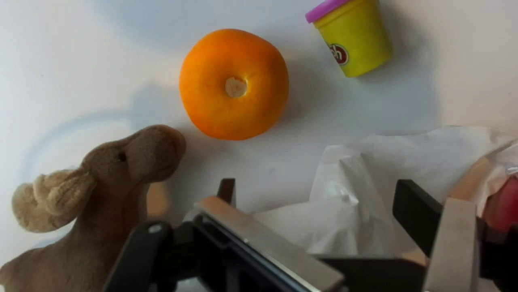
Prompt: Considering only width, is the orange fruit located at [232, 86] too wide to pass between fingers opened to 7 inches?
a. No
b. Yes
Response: a. No

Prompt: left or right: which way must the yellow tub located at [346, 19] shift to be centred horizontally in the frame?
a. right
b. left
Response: b. left

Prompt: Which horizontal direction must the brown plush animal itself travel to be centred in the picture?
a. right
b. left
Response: a. right

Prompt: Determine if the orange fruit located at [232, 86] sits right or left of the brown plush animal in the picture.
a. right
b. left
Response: a. right

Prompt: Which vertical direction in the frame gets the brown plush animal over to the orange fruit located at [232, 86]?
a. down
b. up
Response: b. up

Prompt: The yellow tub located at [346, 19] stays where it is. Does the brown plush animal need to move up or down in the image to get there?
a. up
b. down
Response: a. up

